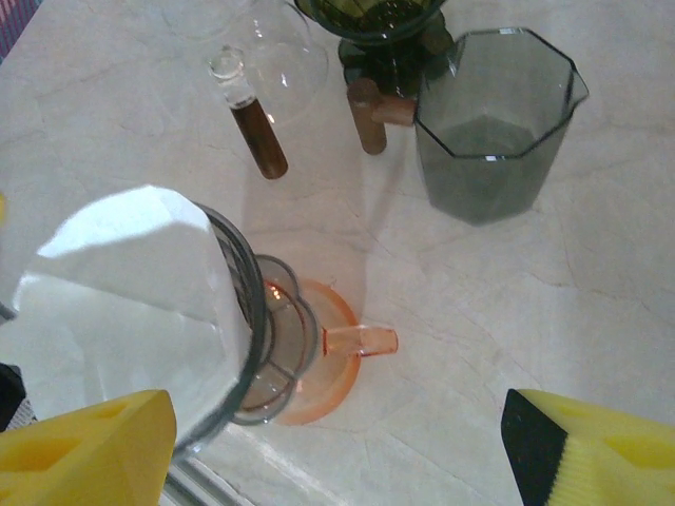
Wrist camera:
Of pixel (617, 172) and the filter located at (128, 296), the one in front from the camera's view is the filter located at (128, 296).
Of pixel (301, 421) and pixel (239, 388), the one in front from the camera's view is pixel (239, 388).
Of pixel (551, 232) and pixel (27, 300), the one in front from the camera's view is pixel (27, 300).
Of pixel (31, 267) and pixel (329, 286), the one in front from the camera's view is pixel (31, 267).
A straight line from the filter located at (128, 296) to pixel (301, 421) would be 0.182 meters long.
Pixel (551, 232) lies at a distance from pixel (617, 172) of about 0.062 meters.
The vector from pixel (329, 286) to pixel (27, 300) has a length of 0.197 meters.
